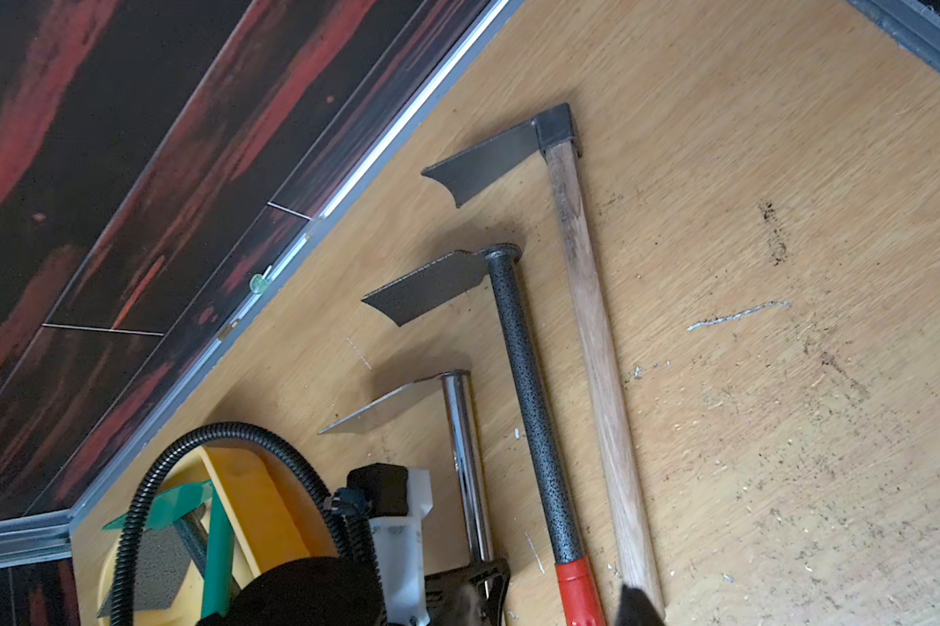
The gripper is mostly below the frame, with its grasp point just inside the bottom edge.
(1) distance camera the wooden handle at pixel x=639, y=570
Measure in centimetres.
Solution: 30.9
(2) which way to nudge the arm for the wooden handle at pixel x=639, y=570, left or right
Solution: right
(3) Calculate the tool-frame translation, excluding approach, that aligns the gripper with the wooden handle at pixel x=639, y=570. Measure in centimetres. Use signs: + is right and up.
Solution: [7.1, -17.2]
